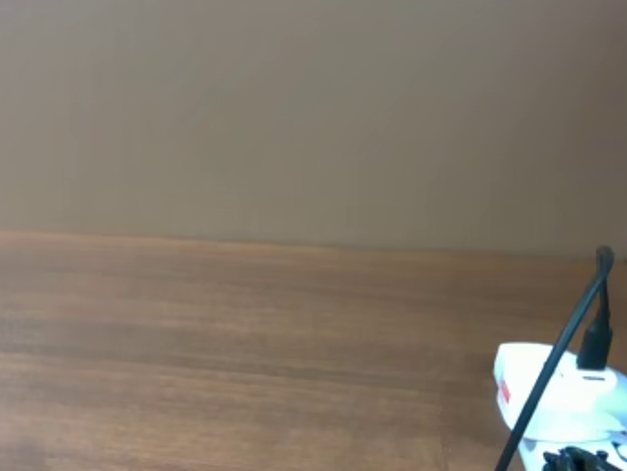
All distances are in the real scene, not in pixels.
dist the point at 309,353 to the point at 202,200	10 inches
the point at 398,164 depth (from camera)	24 inches
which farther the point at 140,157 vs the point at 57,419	the point at 140,157
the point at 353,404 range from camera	16 inches
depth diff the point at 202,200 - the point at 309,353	7 inches
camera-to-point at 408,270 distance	24 inches
